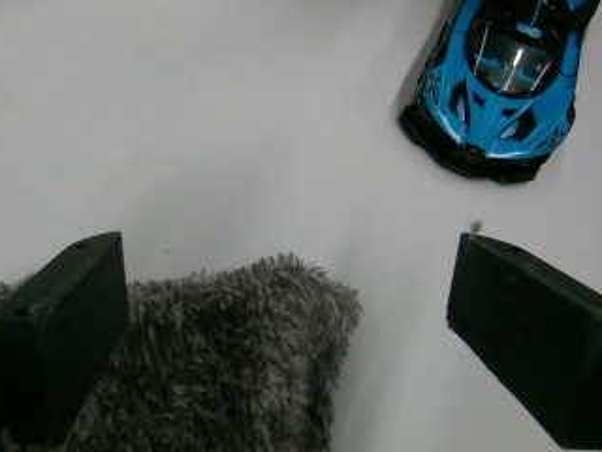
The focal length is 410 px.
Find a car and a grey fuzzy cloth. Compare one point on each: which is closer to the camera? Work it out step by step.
Car: pixel (488, 112), depth ≈ 17.9 cm
Grey fuzzy cloth: pixel (217, 381), depth ≈ 10.7 cm
Compare the depths: 10.7 < 17.9
Closer to the camera: grey fuzzy cloth
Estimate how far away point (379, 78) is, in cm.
21.1
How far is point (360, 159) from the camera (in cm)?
18.8
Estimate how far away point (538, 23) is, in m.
0.187
